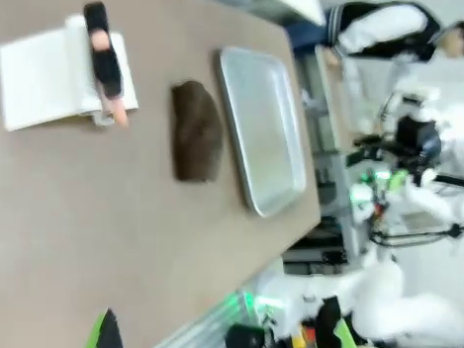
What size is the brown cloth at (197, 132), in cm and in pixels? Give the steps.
True size: about 16.3 cm
Opposite edges: (197, 82), (198, 181)
Size in pixels = sqrt((198 - 197)^2 + (181 - 82)^2) = 99 px
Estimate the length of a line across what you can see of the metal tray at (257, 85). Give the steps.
True size: about 36.3 cm
Opposite edges: (250, 51), (280, 209)
Size in pixels = sqrt((280 - 250)^2 + (209 - 51)^2) = 161 px
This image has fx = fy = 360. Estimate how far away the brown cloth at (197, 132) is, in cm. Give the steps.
Depth = focal length * true size / size in pixels = 360 * 16.3 / 99 = 59.3 cm
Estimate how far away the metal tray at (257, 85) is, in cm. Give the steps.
Depth = focal length * true size / size in pixels = 360 * 36.3 / 161 = 81.2 cm
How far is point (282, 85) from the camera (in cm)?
87.8
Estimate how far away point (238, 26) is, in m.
0.770
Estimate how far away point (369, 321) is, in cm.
73.7
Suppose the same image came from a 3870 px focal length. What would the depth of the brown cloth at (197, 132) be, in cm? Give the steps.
Depth = focal length * true size / size in pixels = 3870 * 16.3 / 99 = 637.2 cm
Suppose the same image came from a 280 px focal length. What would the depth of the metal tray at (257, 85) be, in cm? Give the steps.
Depth = focal length * true size / size in pixels = 280 * 36.3 / 161 = 63.1 cm
